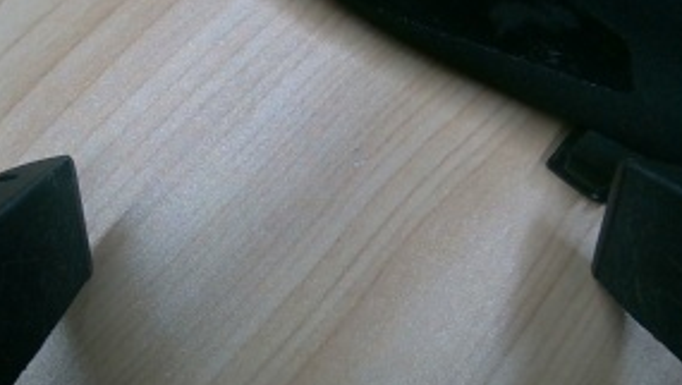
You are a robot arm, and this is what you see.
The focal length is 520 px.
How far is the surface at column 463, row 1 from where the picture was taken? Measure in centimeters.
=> about 10.0 cm
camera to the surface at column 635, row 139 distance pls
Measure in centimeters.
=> about 9.3 cm
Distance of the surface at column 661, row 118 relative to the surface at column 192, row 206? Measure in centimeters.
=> about 8.5 cm
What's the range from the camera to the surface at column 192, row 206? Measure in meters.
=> about 0.099 m
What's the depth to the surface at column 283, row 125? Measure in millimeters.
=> about 107 mm
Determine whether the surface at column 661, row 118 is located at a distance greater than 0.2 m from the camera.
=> no
